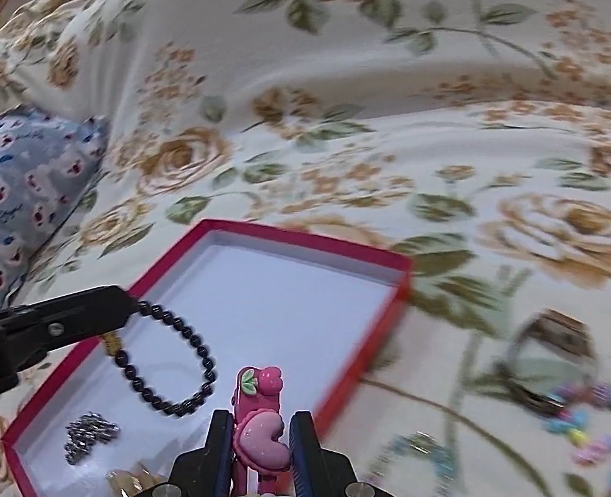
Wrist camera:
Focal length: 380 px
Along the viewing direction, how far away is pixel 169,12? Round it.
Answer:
Pixel 169,12 sits 20 inches from the camera.
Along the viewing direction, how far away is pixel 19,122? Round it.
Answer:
Pixel 19,122 sits 23 inches from the camera.
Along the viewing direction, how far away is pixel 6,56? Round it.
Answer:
Pixel 6,56 sits 25 inches from the camera.
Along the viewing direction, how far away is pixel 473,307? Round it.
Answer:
Pixel 473,307 sits 9 inches from the camera.
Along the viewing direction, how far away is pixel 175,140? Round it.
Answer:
Pixel 175,140 sits 23 inches from the camera.
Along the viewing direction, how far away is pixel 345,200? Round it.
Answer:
Pixel 345,200 sits 15 inches from the camera.
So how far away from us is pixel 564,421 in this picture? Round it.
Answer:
Pixel 564,421 sits 6 inches from the camera.
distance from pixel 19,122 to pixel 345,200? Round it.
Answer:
Taking depth into account, pixel 19,122 and pixel 345,200 are 28 inches apart.
